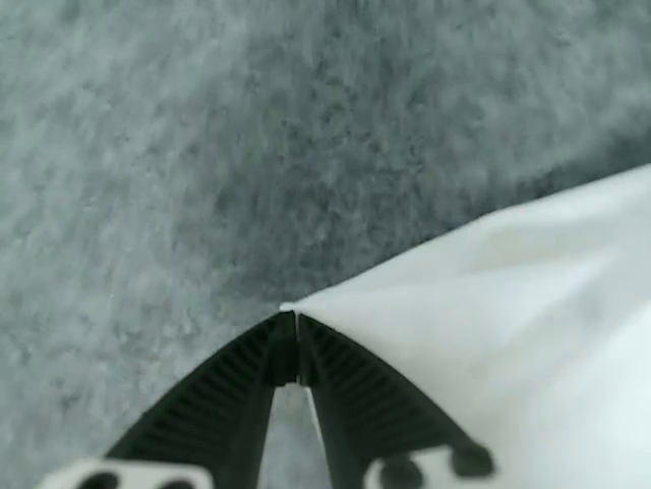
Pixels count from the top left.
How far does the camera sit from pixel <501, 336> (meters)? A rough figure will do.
approx. 0.12 meters
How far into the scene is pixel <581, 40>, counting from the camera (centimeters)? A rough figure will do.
approx. 12 centimeters
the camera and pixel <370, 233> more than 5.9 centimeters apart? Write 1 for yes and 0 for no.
1
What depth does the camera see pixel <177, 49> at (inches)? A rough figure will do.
approx. 5 inches
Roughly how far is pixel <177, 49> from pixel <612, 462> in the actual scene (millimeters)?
approx. 159 millimeters
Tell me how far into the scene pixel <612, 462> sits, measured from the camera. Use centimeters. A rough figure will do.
approx. 12 centimeters
